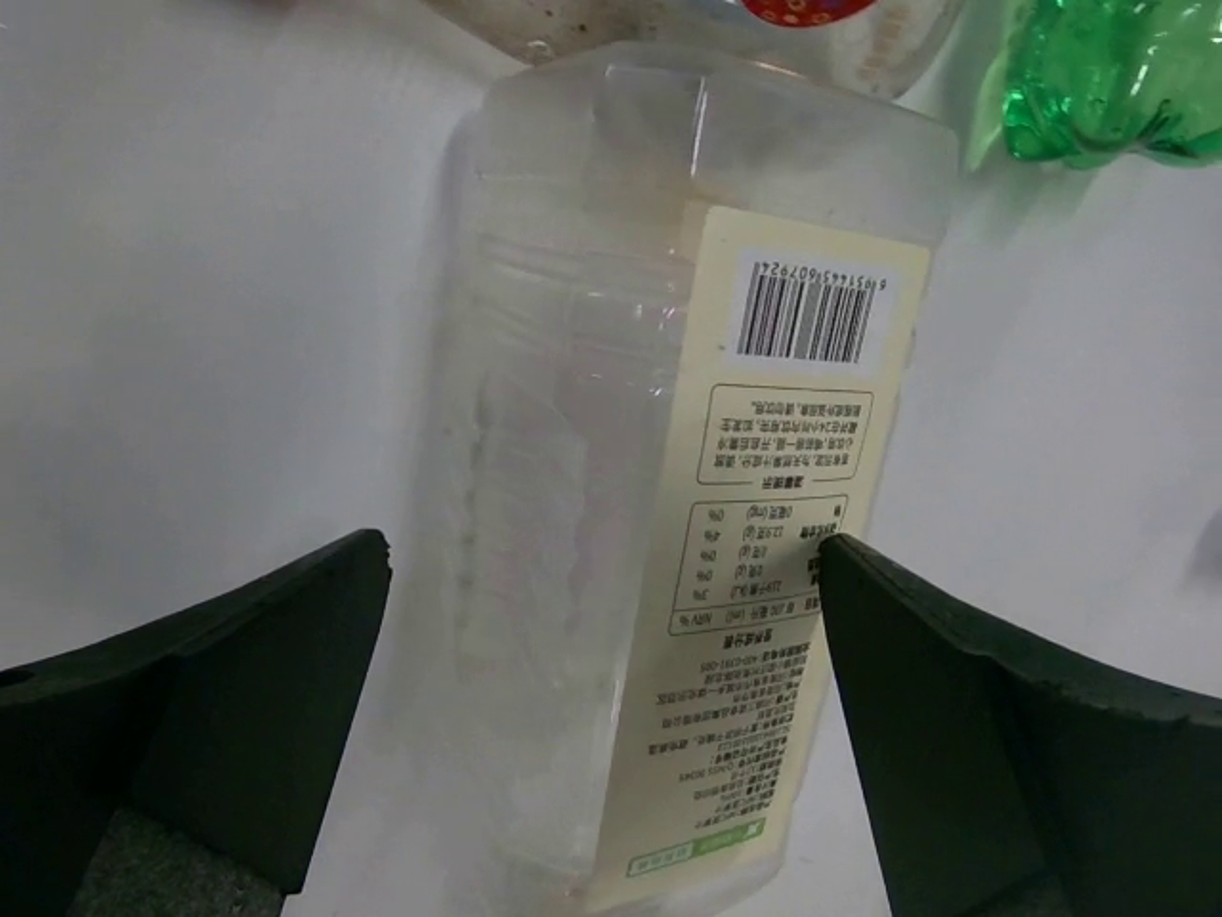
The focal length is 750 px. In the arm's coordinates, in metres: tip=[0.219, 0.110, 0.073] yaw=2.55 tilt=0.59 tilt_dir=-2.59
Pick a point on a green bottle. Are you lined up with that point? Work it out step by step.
Green bottle: pixel (1110, 77)
Where the gripper would land: (598, 549)
Error right in the image: about 0.131 m
Error up in the image: about 0.093 m
Image right, in the arm's axes = (cos(yaw), sin(yaw)) = (cos(2.55), sin(2.55)) = (-0.830, 0.558)
Image up, in the arm's axes = (-sin(yaw), cos(yaw)) = (-0.558, -0.830)
Move = error right * image right + error up * image up = 0.131 * (-0.830, 0.558) + 0.093 * (-0.558, -0.830) = (-0.161, -0.004) m
Goal = tip + move = (0.219, 0.110) + (-0.161, -0.004) = (0.058, 0.106) m
Length of the move = sqrt((-0.161)^2 + (-0.004)^2) = 0.161 m
Lined up (within 0.02 m)? 0.161 >= 0.02, so no
